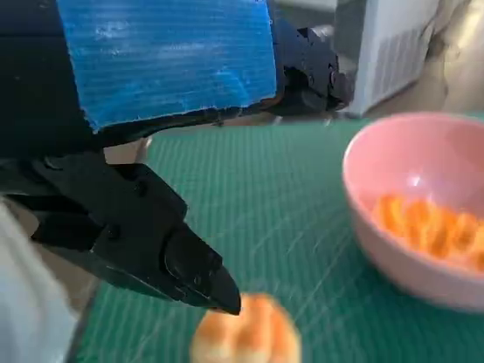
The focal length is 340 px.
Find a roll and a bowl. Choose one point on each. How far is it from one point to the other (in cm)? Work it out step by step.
Roll: pixel (246, 341), depth ~ 21.6 cm
Bowl: pixel (454, 171), depth ~ 34.4 cm
Difference in the image plane ~ 22.3 cm
Depth difference = 34.4 - 21.6 = 12.8 cm
Straight-line distance = sqrt(difference in the image plane**2 + depth difference**2) = sqrt(22.3**2 + 12.8**2) = 25.7 cm
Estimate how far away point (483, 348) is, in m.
0.255
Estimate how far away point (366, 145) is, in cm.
31.3
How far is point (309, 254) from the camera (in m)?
0.323
